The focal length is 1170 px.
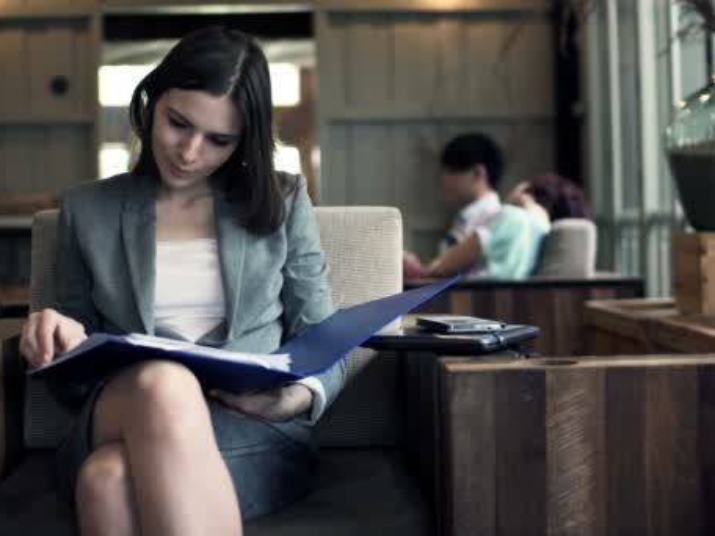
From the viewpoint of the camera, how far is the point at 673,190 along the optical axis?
4.86 metres

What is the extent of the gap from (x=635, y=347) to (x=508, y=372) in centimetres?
106

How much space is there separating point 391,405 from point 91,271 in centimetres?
56

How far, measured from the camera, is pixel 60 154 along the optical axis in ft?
22.2

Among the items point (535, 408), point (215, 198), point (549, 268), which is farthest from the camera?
point (549, 268)

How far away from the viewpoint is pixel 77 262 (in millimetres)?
1839

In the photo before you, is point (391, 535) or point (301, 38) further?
point (301, 38)

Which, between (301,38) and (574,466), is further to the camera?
(301,38)

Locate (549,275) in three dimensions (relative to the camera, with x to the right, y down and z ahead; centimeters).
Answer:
(64, 2, 391)

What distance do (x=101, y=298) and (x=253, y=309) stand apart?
235 millimetres

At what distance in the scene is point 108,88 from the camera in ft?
22.4

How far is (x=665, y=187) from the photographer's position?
5.09 metres

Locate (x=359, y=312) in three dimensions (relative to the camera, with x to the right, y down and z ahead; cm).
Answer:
(0, 7, 171)

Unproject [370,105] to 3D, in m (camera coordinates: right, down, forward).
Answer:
(0.08, -0.94, 6.77)

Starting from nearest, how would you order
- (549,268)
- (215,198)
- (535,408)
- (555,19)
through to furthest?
(535,408) < (215,198) < (549,268) < (555,19)

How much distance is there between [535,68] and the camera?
6.76 m

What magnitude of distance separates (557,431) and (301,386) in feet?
1.20

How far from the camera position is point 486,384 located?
1502mm

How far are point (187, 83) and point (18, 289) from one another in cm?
466

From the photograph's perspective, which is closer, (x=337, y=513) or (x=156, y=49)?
(x=337, y=513)

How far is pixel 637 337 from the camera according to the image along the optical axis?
8.08ft

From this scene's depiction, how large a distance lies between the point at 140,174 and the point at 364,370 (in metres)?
0.51

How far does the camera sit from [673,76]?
4901 millimetres
